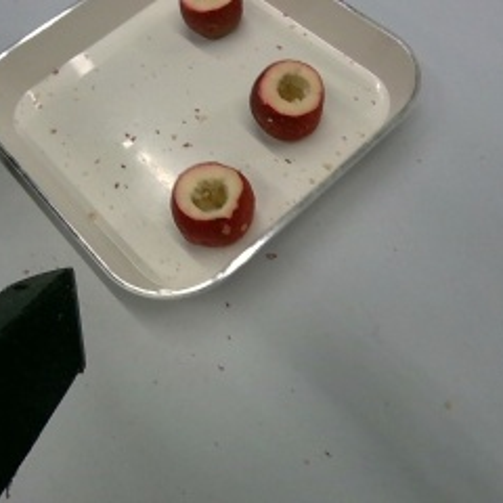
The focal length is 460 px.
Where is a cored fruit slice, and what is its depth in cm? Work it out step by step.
Pixel: (212, 198)
Opposite edges: (213, 162), (213, 246)
Size in pixels = 246 - 162 = 84 px
Actual size ≈ 3.1 cm
Distance = focal length · actual size / size in pixels = 460 · 3.1 / 84 = 17.0 cm
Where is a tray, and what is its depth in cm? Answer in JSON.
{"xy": [110, 99], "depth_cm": 20.8}
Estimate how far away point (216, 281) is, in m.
0.154
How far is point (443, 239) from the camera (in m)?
0.173
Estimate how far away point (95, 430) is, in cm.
15.5
